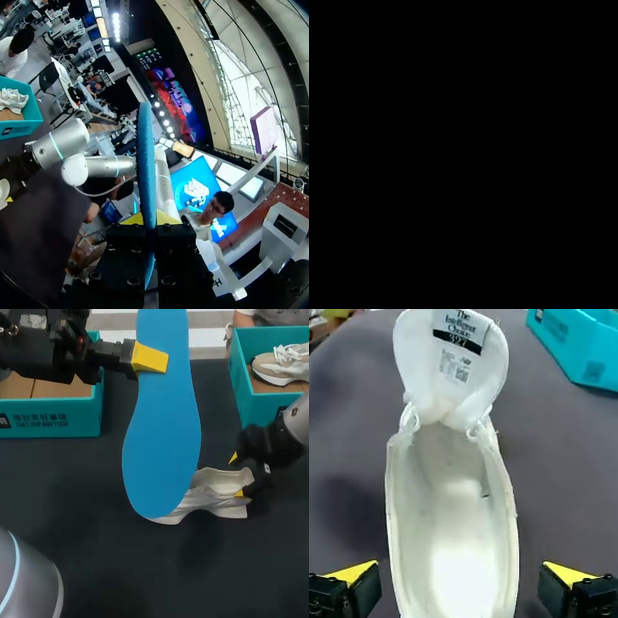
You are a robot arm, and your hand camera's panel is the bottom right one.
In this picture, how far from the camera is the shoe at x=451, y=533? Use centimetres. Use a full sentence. The photo places the shoe at x=451, y=533 at a depth of 19.1 cm.
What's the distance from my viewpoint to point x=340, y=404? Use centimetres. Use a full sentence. The depth at point x=340, y=404 is 32.0 cm.
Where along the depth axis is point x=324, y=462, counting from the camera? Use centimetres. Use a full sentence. The distance from the camera to point x=324, y=462 is 25.0 cm.
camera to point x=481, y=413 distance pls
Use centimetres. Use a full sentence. Looking through the camera, point x=481, y=413 is about 14.4 cm away.
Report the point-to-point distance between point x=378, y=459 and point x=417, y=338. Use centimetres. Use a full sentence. The segment joining point x=378, y=459 and point x=417, y=338 has a length of 16.6 cm.
